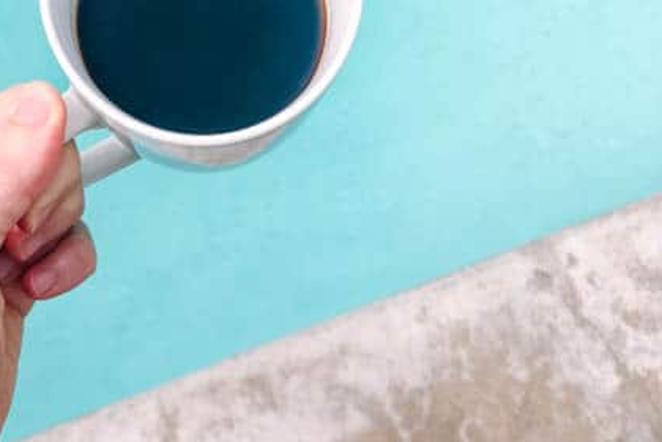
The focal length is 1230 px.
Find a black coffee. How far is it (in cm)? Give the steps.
Position in the image: (200, 19)
Edges: (78, 13), (323, 26)
Size in the image = √((323 − 78)² + (26 − 13)²) = 245 px
Physical size ≈ 7.3 cm
Distance = focal length × physical size ÷ size in the image = 1230 × 7.3 ÷ 245 = 36.6 cm
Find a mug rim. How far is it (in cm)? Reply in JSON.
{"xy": [82, 74], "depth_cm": 32.6}
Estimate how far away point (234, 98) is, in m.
0.37
